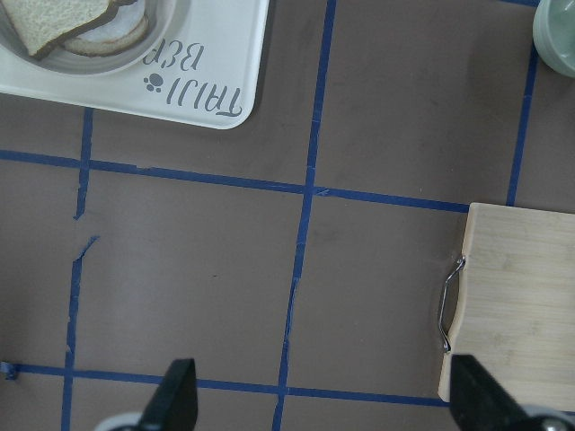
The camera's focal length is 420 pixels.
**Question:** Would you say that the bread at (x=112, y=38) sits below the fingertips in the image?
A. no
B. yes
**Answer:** A. no

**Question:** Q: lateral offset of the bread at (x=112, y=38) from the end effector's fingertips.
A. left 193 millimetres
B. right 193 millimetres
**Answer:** A. left 193 millimetres

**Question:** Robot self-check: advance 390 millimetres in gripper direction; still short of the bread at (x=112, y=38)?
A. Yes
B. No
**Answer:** B. No

